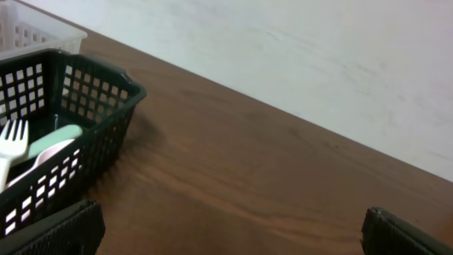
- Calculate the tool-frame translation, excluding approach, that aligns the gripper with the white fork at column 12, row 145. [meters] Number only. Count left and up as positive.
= 0.218, -0.061
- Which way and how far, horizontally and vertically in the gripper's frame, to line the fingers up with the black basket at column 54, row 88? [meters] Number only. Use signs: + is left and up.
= 0.214, -0.027
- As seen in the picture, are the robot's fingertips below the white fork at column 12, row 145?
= yes
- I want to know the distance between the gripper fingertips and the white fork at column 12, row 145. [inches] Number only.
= 11.1
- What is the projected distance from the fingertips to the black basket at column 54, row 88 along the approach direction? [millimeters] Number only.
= 246
